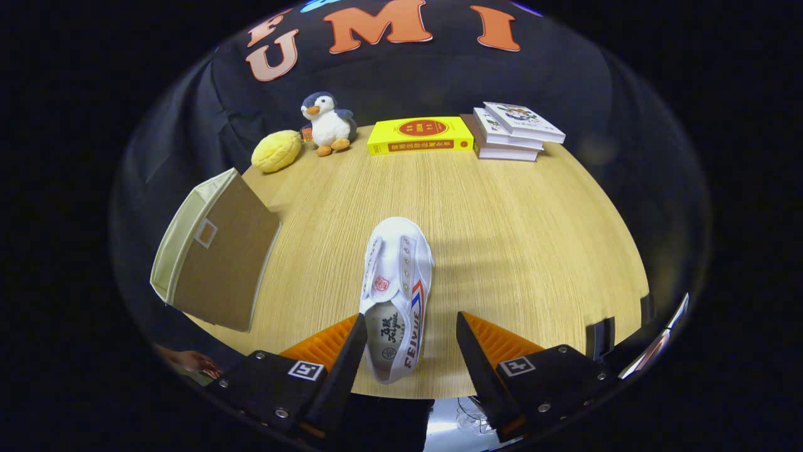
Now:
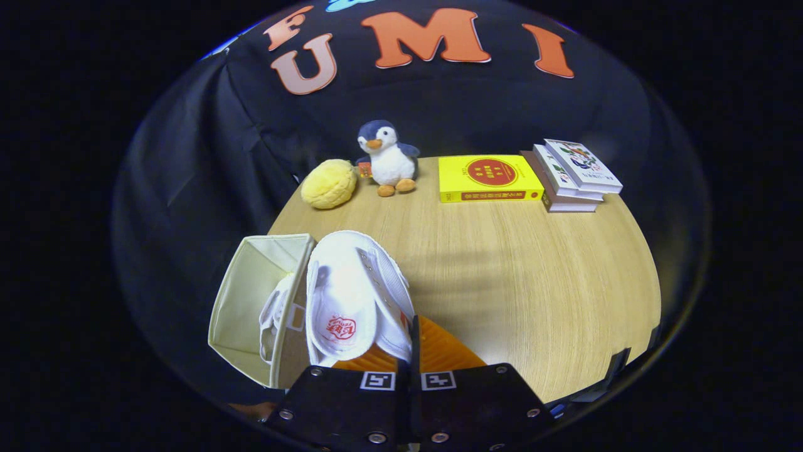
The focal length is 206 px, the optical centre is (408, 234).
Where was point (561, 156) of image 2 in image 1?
[496, 112]
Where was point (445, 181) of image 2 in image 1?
[374, 136]
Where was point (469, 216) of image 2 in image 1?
[395, 165]
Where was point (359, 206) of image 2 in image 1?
[299, 166]
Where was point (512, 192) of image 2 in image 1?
[439, 141]
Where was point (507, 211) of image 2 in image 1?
[434, 159]
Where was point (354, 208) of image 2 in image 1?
[295, 167]
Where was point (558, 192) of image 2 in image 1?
[488, 139]
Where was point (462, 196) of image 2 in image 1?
[388, 147]
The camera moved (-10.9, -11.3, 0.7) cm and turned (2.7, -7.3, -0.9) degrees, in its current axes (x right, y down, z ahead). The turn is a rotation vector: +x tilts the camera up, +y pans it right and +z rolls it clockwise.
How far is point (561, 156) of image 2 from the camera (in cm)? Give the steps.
Match in image 1: (496, 112)
Lens distortion: too large to triangulate
Estimated depth ≈ 39.4 cm
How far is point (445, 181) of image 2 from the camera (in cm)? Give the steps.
Match in image 1: (374, 136)
Lens distortion: too large to triangulate
Estimated depth ≈ 47.6 cm
